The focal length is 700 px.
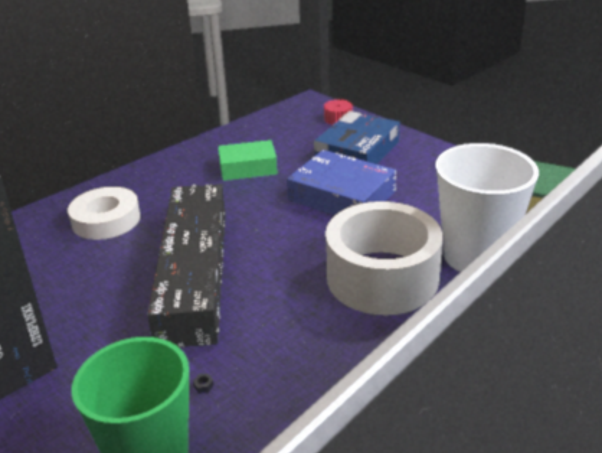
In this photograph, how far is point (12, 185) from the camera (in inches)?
41.23

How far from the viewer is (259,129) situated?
87.7 cm

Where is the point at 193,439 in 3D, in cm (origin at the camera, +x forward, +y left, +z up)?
(48.8, 7.2, -14.3)

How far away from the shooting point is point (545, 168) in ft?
2.298

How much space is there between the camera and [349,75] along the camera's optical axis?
281.6 cm

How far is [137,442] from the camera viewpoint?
0.412 meters

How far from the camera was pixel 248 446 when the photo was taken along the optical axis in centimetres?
48.1

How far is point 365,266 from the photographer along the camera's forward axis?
0.559 meters

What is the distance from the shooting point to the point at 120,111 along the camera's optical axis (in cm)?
112.2

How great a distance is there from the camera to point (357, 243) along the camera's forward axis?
2.103 feet
